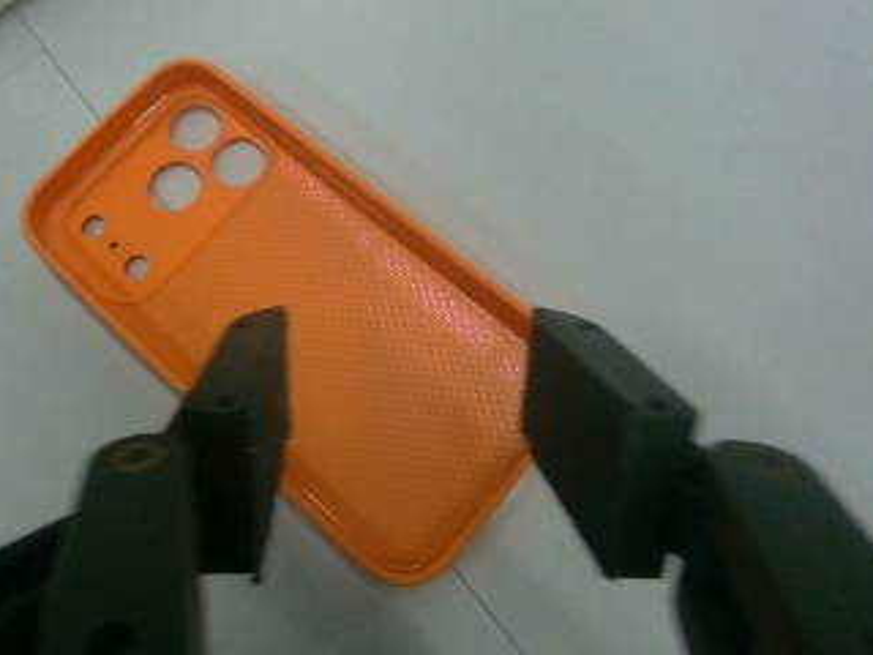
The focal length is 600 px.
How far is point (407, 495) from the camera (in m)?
0.150
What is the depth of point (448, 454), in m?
0.151
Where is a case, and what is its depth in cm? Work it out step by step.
Location: (323, 246)
Opposite edges: (108, 119), (506, 496)
Span in the image = √((506 − 108)² + (496 − 119)²) = 548 px
True span ≈ 15.6 cm
Distance from the camera = focal length × true span ÷ span in the image = 600 × 15.6 ÷ 548 = 17.1 cm
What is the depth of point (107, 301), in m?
0.170
